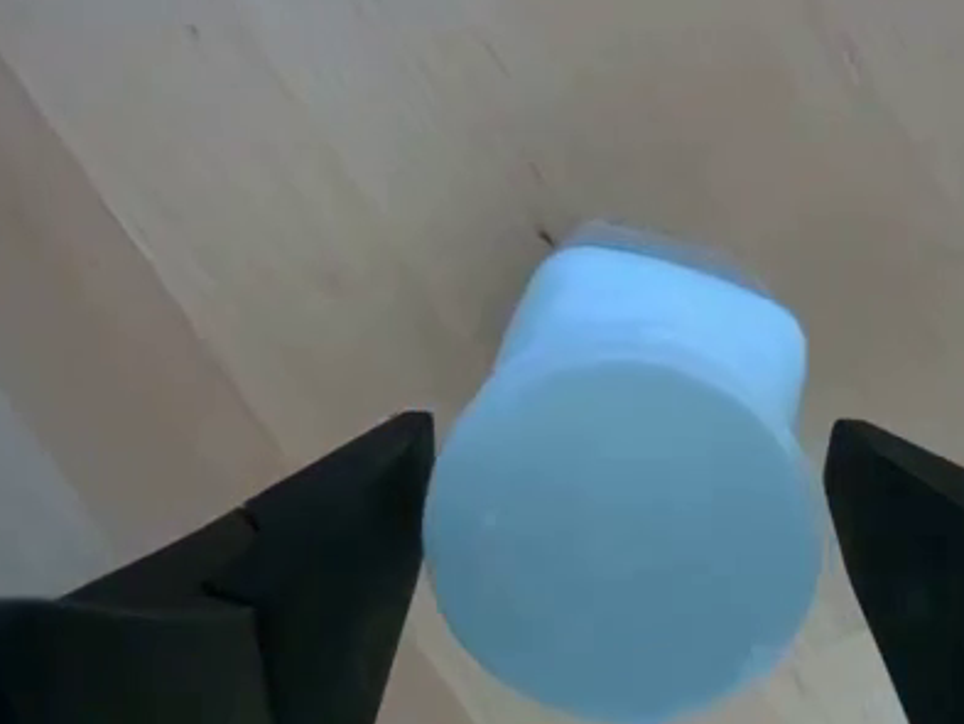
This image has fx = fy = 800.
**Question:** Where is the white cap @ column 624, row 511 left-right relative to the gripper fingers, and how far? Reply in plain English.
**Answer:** Estimate: 0.4cm to the left.

